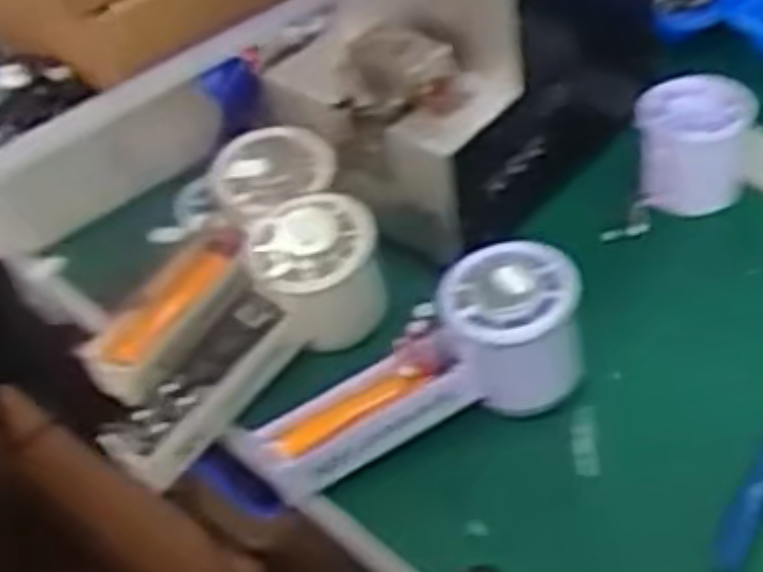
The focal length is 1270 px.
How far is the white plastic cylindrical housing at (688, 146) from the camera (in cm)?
68.5
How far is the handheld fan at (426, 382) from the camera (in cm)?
57.2
